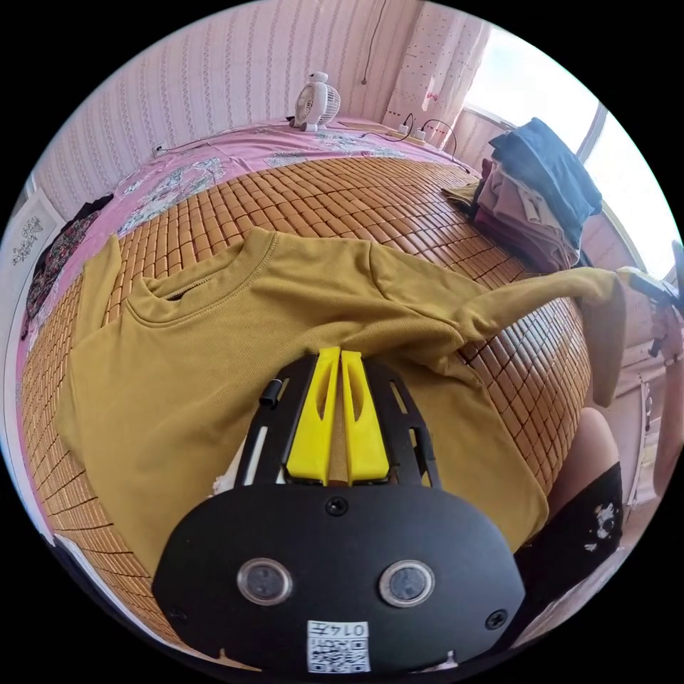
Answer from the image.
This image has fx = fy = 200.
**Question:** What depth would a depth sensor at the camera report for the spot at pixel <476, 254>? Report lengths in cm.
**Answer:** 28.4 centimetres

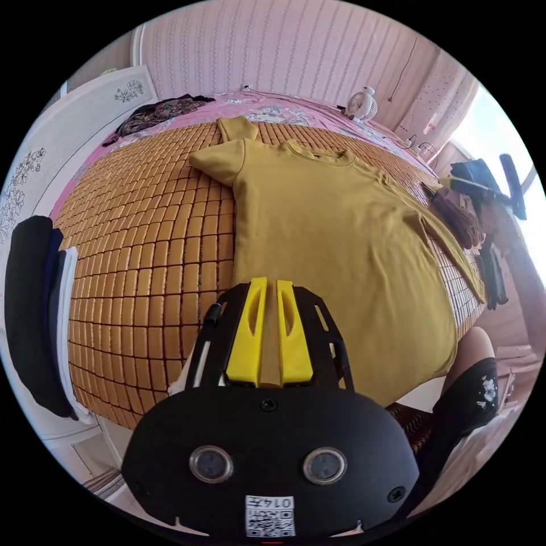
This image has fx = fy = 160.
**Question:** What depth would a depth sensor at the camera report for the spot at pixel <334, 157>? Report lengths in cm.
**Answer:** 34.0 centimetres

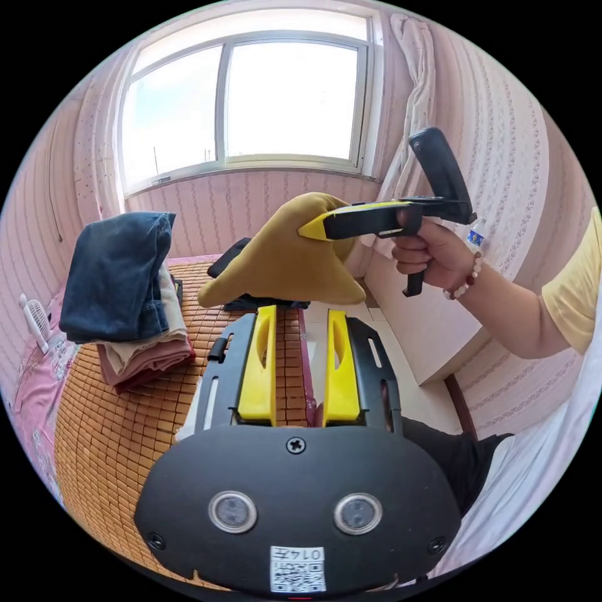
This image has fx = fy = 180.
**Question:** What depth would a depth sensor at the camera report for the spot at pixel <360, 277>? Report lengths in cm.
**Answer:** 163.1 centimetres

